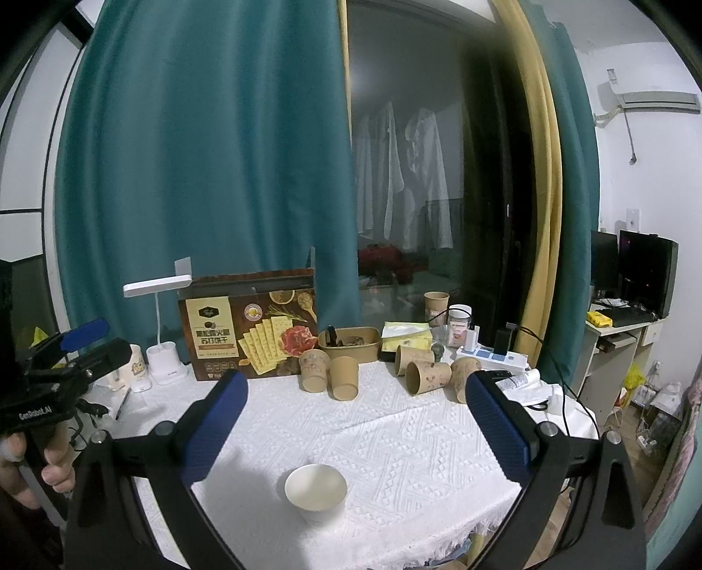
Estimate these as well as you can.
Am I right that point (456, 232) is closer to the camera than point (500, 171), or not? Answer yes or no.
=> No
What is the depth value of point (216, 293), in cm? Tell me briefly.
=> Somewhere near 56.1 cm.
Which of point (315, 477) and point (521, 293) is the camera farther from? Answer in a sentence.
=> Point (521, 293) is more distant.
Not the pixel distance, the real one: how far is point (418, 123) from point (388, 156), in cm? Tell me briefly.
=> About 25.5 cm, straight-line.
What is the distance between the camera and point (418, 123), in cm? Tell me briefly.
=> Maybe 112.1 cm.
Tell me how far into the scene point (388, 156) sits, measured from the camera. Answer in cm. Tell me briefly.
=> Roughly 114.5 cm.
